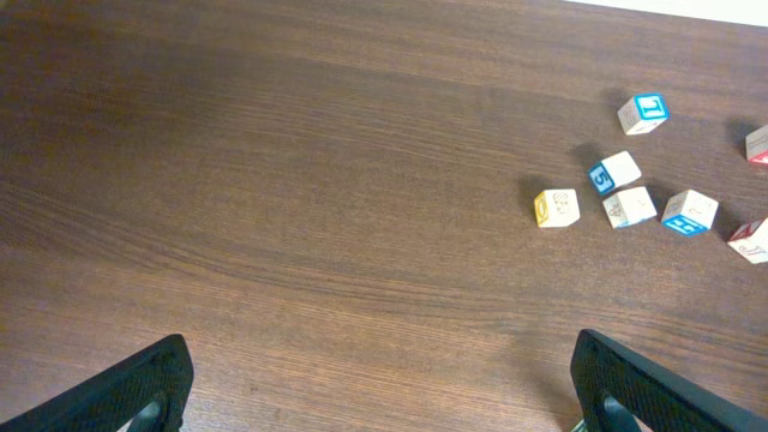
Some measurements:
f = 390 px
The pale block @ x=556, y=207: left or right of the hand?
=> right
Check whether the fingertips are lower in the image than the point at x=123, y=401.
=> no
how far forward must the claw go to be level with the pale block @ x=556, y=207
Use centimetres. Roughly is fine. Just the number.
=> 27
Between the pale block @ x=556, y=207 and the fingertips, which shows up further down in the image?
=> the fingertips
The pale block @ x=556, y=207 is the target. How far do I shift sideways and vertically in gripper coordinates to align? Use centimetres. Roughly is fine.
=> right by 17 / down by 8
